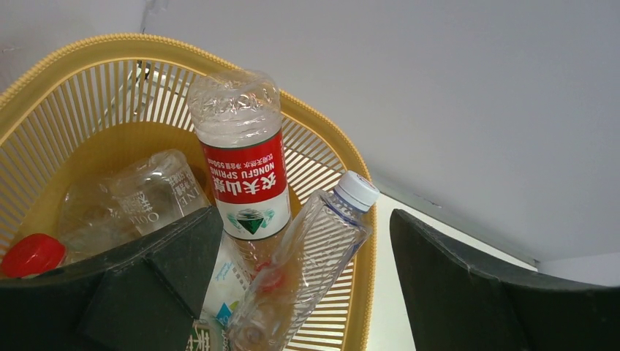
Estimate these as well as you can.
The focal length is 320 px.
Q: How far is pixel (72,157) from where the picture was taken?
A: About 25.7 centimetres.
Q: How far away does pixel (565,158) sit from the point where this was shot?
A: About 56.4 centimetres.
Q: How far is pixel (341,52) from pixel (229,148)?
A: About 32.3 centimetres.
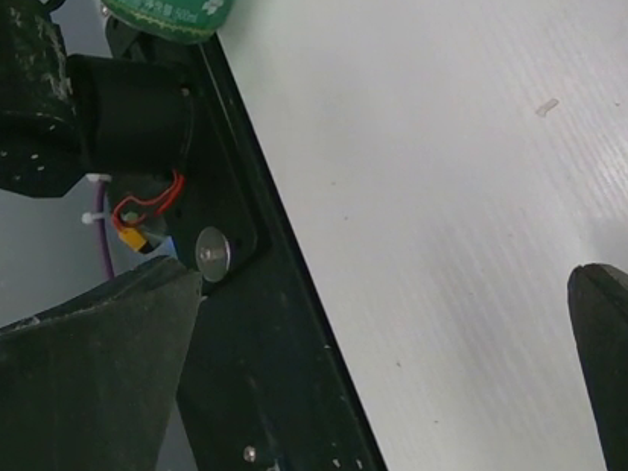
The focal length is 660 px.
Q: How far is pixel (148,99) from where the picture was taken?
A: About 35.1 centimetres.
Q: How far away does pixel (20,371) sit from the point where this was shot?
A: About 8.7 centimetres.
Q: How far is pixel (374,298) from pixel (567,426)?
A: About 10.0 centimetres.
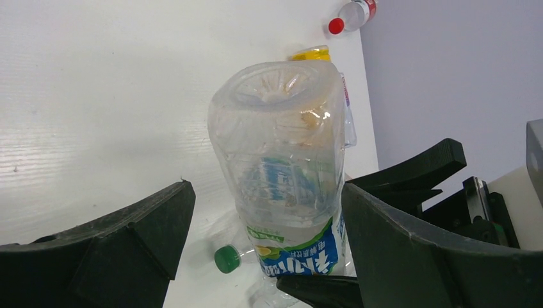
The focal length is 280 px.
Q: How far is pixel (22,231) from where the picture was taken?
A: About 24.0 centimetres.
Q: How far away does pixel (383,38) sit from the point where this was shot?
A: About 76.7 centimetres.
Q: How far is pixel (490,154) from pixel (383,38)?
A: About 40.1 centimetres.
